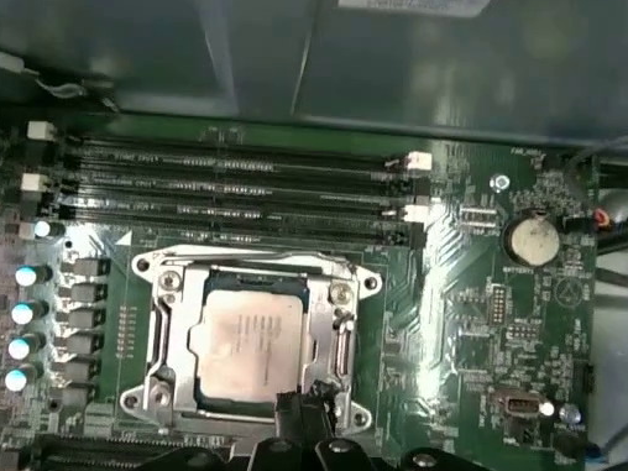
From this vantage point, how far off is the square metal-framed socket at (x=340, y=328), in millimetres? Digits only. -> 199
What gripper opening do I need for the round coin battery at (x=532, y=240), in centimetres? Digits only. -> 2.2
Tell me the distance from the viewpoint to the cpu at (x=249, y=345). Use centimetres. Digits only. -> 19.7
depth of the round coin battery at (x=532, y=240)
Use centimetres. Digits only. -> 20.3
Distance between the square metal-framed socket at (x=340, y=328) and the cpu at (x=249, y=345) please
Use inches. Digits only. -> 1.5
